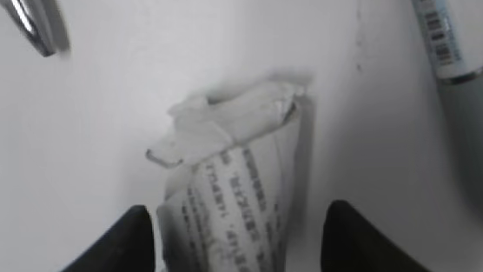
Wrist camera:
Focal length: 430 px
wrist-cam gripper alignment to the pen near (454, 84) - right: 5.4 cm and up: 4.3 cm
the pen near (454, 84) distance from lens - 10.8 cm
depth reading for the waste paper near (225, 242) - 8.8 cm
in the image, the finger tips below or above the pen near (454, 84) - below
